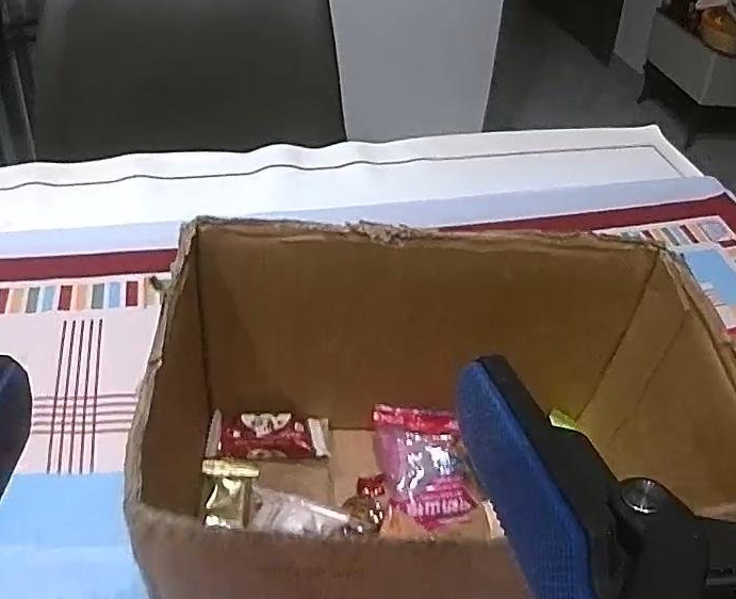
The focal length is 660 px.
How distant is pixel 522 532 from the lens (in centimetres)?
9.7

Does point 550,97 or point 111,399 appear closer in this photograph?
point 111,399

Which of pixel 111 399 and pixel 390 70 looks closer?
pixel 111 399

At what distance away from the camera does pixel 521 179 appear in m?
0.61

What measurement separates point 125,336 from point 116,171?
20.5 cm

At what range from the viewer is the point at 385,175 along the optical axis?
1.944 ft

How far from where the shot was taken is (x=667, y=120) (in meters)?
2.32

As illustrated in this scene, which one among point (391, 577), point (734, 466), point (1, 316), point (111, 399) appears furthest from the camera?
point (1, 316)

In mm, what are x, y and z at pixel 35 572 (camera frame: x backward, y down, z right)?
(-292, 151, -164)

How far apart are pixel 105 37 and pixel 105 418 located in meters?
0.55

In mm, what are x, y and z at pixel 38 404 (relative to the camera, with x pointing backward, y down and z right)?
(-369, 72, -200)

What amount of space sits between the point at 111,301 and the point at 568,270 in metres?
0.31

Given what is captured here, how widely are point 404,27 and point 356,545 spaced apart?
127.6cm

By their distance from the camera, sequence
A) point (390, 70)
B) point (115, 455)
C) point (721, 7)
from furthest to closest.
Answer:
point (721, 7), point (390, 70), point (115, 455)

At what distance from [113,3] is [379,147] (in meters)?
0.39

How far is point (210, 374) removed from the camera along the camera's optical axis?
345 mm

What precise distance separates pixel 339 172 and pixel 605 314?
32.6 centimetres

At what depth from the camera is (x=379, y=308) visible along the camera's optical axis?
31.6cm

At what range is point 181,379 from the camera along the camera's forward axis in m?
0.26

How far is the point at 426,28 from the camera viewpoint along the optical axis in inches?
51.15

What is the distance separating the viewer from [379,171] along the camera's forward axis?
59.5 centimetres

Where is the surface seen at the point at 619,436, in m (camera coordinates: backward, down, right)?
(-0.344, 0.079, 0.141)

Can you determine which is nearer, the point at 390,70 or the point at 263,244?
the point at 263,244
